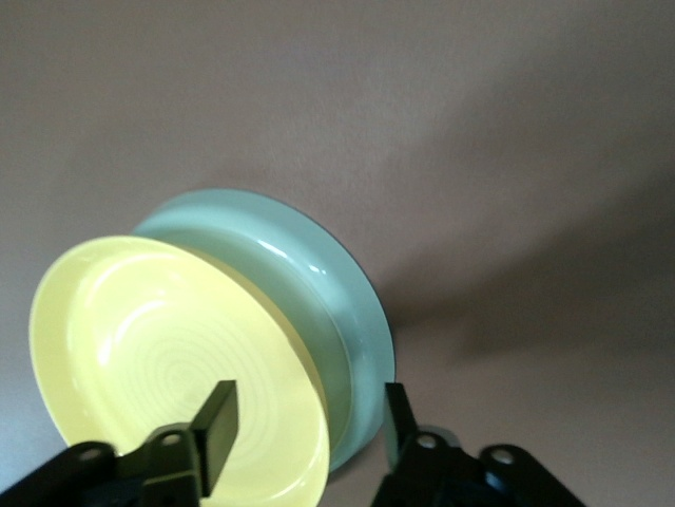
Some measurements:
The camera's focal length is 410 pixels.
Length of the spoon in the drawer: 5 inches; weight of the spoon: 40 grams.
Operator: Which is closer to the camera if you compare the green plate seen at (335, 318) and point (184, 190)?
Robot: green plate seen at (335, 318)
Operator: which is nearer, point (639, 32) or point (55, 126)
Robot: point (639, 32)
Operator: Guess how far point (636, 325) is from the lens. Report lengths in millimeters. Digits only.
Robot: 172
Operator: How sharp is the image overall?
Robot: Slightly soft and grainy
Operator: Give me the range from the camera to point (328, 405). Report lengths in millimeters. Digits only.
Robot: 184
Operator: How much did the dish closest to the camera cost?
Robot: I can't tell its price from a photo.
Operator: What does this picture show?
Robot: A yellow plate overlaps a light blue plate on a plain greyish surface, with two black gripper fingers at the bottom edge.
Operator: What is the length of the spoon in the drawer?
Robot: The spoon in the drawer is 5 inches long.
